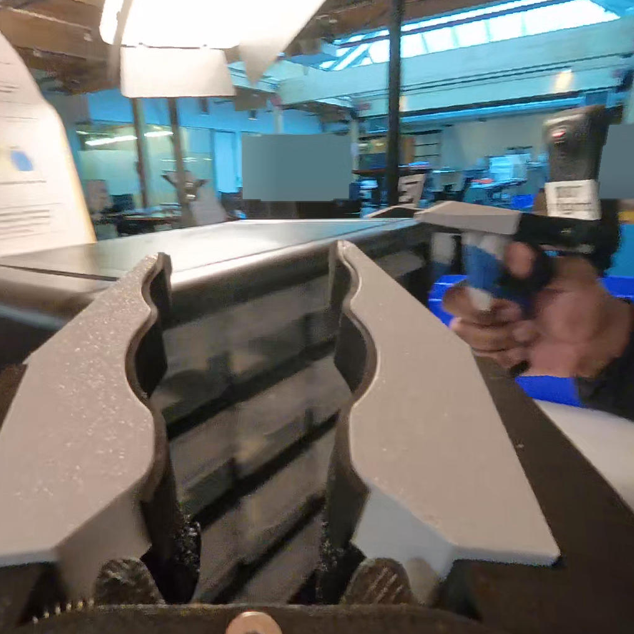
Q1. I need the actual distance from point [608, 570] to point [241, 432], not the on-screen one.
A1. Approximately 0.168 meters.

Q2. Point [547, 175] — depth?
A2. Approximately 0.425 meters.

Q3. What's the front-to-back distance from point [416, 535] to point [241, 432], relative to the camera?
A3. Approximately 0.151 meters.

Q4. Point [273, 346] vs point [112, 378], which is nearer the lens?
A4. Point [112, 378].

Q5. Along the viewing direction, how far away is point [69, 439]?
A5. Approximately 0.073 meters.

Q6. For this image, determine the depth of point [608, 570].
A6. Approximately 0.066 meters.

